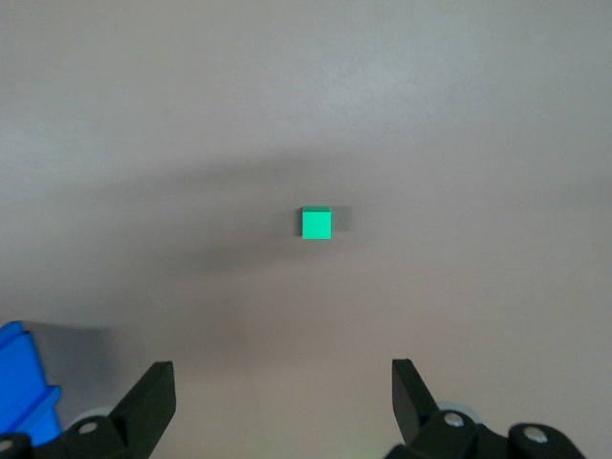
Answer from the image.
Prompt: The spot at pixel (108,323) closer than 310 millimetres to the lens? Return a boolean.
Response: false

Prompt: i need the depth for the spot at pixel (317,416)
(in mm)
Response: 588

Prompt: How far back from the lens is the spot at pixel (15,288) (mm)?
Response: 532

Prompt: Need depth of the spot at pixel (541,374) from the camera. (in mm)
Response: 560

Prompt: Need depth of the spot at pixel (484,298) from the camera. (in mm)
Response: 526

